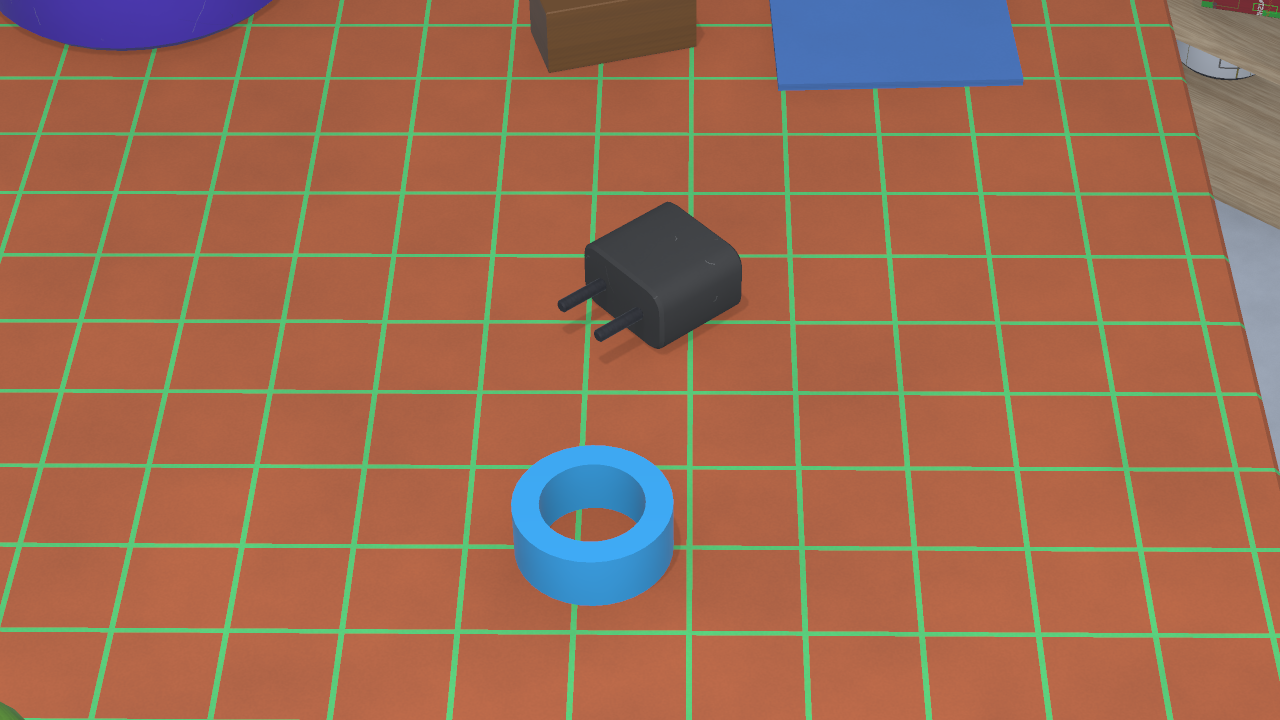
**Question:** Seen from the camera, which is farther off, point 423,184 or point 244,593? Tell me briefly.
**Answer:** My answer is point 423,184.

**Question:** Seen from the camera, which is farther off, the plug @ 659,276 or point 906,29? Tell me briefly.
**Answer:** My answer is point 906,29.

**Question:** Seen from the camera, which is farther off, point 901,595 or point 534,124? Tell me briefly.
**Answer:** My answer is point 534,124.

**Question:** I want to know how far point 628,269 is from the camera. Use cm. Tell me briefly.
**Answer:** Estimated at 81.2 cm.

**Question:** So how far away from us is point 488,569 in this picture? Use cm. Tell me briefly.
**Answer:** Its depth is about 75.1 cm.

